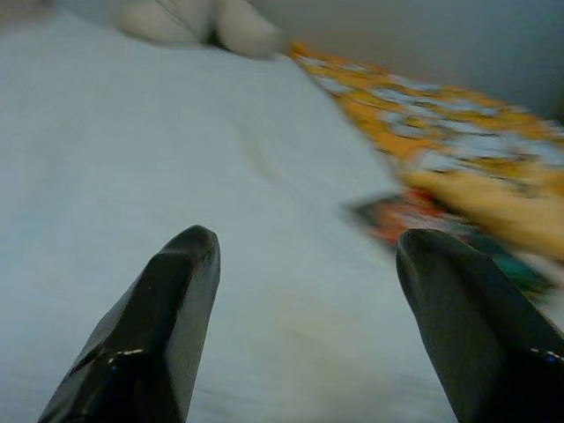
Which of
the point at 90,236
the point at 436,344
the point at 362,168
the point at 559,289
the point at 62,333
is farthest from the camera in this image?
the point at 362,168

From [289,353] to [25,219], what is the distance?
0.812 feet

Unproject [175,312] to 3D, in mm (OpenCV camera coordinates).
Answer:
(-18, 19, 64)

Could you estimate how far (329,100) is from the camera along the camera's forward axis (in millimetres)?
860

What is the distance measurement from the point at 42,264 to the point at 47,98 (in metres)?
0.361

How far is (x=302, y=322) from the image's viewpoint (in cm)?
29.2

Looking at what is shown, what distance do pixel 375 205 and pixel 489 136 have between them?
598 mm

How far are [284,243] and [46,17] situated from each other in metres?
1.007

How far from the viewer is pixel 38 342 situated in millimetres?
232

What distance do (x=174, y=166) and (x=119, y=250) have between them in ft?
0.527

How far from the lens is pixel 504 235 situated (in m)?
0.436

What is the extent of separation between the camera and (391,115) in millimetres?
824

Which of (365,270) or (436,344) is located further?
(365,270)

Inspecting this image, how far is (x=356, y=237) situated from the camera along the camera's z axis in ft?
1.283

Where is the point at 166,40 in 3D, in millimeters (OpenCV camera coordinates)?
(-310, -465, 995)

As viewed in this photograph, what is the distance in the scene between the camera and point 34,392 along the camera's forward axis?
21.5cm

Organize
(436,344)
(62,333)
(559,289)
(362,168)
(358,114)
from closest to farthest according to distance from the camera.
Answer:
(436,344)
(62,333)
(559,289)
(362,168)
(358,114)

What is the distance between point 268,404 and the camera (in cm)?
24.7

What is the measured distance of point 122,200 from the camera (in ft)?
1.189

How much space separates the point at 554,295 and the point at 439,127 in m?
0.547

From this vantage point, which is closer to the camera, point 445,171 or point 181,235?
point 181,235

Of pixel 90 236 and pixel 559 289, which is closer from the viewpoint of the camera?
pixel 90 236

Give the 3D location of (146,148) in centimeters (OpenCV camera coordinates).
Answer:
(-17.1, -7.8, 46.5)
